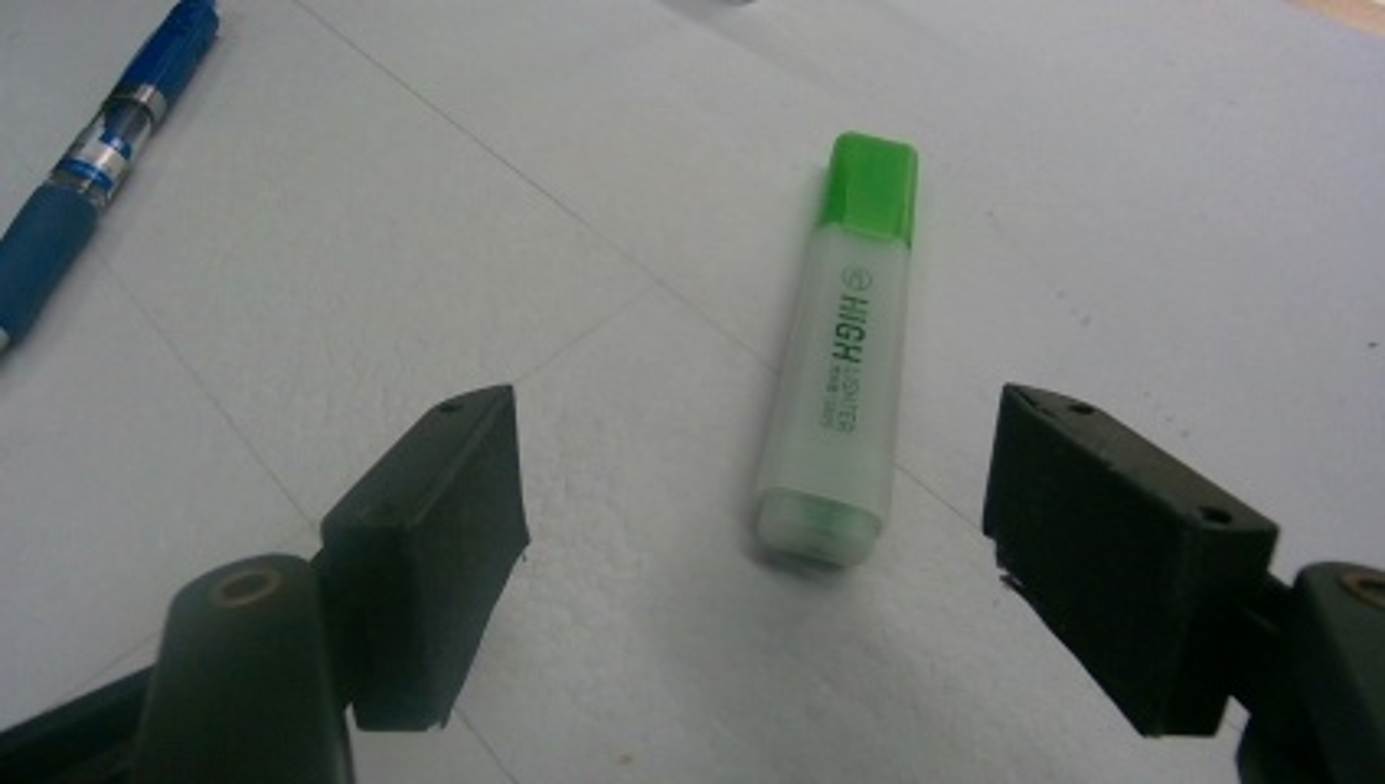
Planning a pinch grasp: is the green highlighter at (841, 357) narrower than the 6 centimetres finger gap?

Yes

